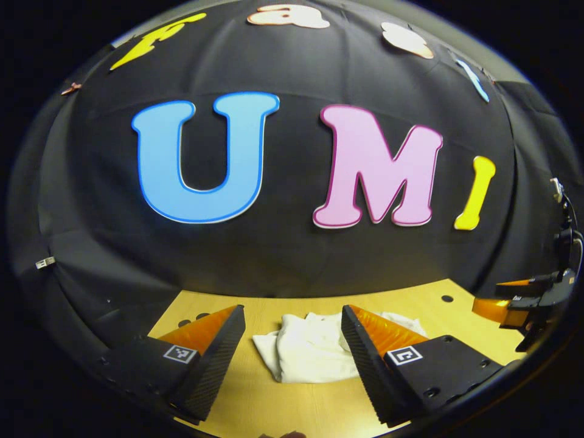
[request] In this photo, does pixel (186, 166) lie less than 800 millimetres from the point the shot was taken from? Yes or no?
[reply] Yes.
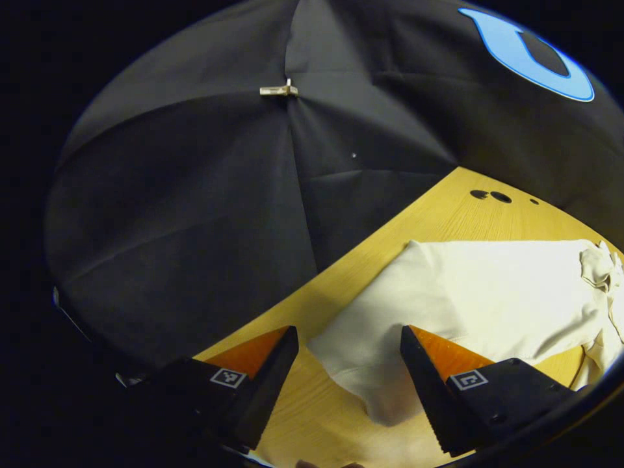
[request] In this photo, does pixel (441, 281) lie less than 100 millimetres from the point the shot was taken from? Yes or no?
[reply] No.
